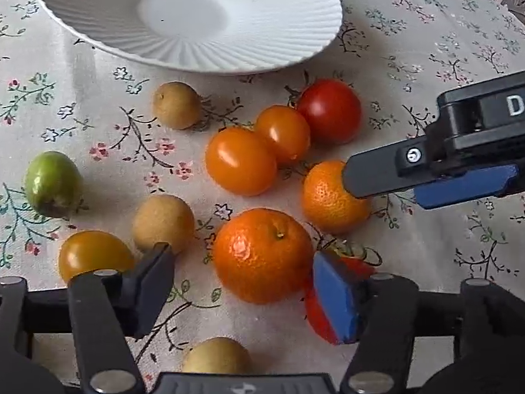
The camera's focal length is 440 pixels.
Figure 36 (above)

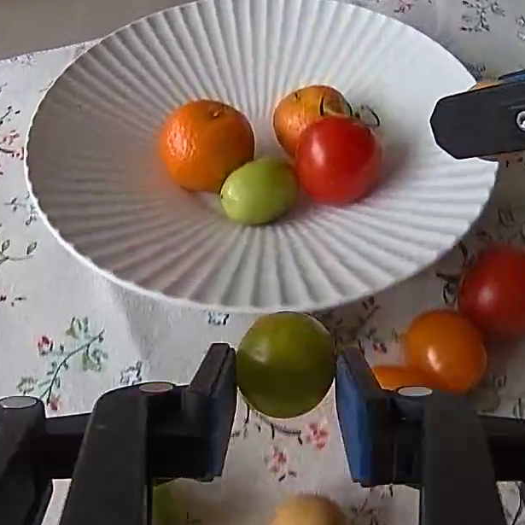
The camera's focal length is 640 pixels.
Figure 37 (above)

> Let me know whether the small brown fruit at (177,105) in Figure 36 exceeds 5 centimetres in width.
No
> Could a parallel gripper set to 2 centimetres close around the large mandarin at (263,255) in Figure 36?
No
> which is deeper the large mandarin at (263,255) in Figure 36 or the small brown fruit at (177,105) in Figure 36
The small brown fruit sits farther back.
